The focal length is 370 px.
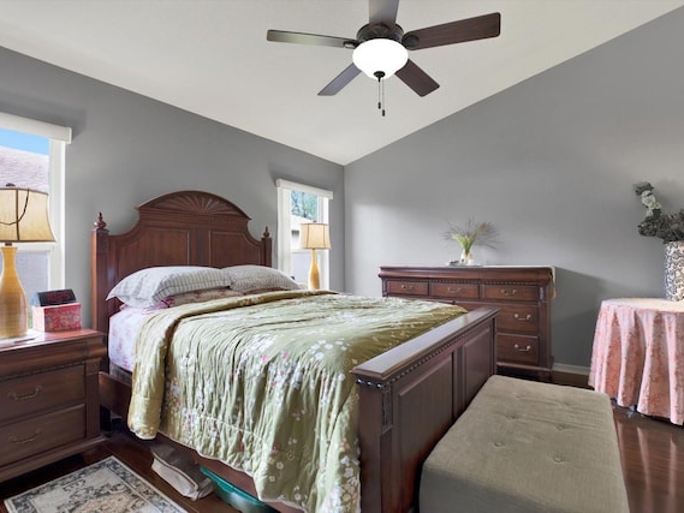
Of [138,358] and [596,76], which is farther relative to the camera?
[596,76]

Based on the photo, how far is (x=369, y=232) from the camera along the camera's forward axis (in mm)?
5000

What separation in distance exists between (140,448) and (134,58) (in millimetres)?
2578

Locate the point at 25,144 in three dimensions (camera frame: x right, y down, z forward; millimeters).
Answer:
(-2096, -741, 2459)

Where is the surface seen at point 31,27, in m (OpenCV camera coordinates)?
(-1.81, -1.34, 2.17)

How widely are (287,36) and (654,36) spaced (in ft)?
11.1

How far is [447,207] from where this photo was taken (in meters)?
4.37

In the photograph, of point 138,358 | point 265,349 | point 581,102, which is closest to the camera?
point 265,349

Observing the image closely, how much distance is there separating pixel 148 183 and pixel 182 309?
55.7 inches

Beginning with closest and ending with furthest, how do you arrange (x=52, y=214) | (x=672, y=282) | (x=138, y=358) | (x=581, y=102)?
(x=138, y=358) < (x=52, y=214) < (x=672, y=282) < (x=581, y=102)

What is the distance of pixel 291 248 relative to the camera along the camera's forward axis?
14.4ft

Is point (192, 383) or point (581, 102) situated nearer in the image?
point (192, 383)

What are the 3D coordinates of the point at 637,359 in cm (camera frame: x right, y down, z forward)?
(213, 75, 267)

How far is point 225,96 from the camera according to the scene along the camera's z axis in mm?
3230

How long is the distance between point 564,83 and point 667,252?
187 cm

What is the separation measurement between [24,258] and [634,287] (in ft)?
16.1

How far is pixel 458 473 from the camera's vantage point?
3.94ft

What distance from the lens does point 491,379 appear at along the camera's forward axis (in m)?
2.08

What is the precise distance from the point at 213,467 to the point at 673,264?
3659mm

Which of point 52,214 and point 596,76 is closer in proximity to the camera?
point 52,214

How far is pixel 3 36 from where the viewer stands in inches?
87.0

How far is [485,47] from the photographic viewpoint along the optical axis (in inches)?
126

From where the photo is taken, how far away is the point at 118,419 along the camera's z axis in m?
2.64
